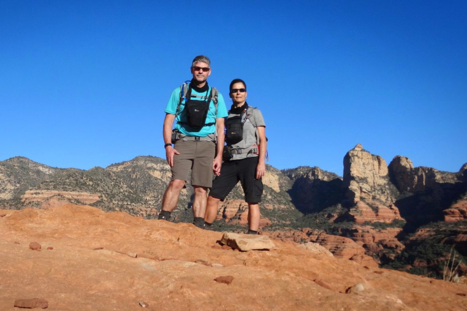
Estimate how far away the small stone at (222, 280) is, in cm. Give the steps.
Edge pixels: (213, 280), (233, 279)
Actual span ≈ 19.9 cm
Span in pixels = √((233 − 213)² + (280 − 279)²) = 20 px
Focal length ≈ 420 px
Depth = focal length × actual span / span in pixels = 420 × 19.9 / 20 = 417.9 cm
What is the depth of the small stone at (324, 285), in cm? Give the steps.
Edge pixels: (313, 279), (332, 290)
Actual span ≈ 23.0 cm
Span in pixels = √((332 − 313)² + (290 − 279)²) = 22 px
Depth = focal length × actual span / span in pixels = 420 × 23.0 / 22 = 439.1 cm
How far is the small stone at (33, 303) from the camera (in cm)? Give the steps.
Edge pixels: (13, 303), (48, 303)
Actual span ≈ 23.7 cm
Span in pixels = 48 − 13 = 35 px
Depth = focal length × actual span / span in pixels = 420 × 23.7 / 35 = 284.4 cm
